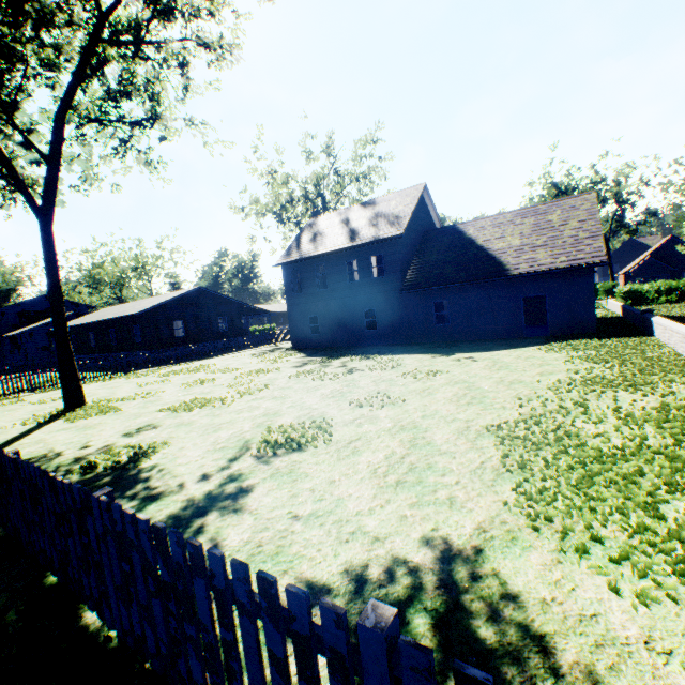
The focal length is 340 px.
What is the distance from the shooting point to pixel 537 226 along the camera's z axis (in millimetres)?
20281

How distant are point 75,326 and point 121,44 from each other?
36988mm

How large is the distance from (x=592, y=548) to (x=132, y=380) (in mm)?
22200

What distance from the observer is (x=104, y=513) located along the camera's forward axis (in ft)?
8.62

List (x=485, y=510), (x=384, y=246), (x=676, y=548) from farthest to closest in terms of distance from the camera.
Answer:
(x=384, y=246) → (x=485, y=510) → (x=676, y=548)

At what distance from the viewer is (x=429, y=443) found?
6113 mm

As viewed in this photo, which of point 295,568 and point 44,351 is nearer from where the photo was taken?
point 295,568

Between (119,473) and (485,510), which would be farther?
(119,473)

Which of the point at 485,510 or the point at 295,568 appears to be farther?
the point at 485,510

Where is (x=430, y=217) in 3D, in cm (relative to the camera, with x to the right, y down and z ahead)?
(710, -1002, 2753)

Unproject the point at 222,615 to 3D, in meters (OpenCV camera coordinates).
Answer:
(-0.66, 1.50, 1.88)

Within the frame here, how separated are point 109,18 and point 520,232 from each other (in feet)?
69.4

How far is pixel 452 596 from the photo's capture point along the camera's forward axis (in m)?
2.91

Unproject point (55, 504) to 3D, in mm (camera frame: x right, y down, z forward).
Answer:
(-2763, 1559, 3293)

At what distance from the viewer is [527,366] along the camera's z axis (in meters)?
11.4

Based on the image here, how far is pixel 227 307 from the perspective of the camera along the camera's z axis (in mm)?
37312

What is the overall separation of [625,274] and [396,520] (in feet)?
210

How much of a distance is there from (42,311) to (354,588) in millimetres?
65225

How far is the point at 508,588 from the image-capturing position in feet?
9.61

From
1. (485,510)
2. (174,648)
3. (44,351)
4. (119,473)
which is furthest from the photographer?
(44,351)

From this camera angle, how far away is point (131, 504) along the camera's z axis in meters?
5.16

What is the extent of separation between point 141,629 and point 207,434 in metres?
5.89

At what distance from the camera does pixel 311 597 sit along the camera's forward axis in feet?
10.1
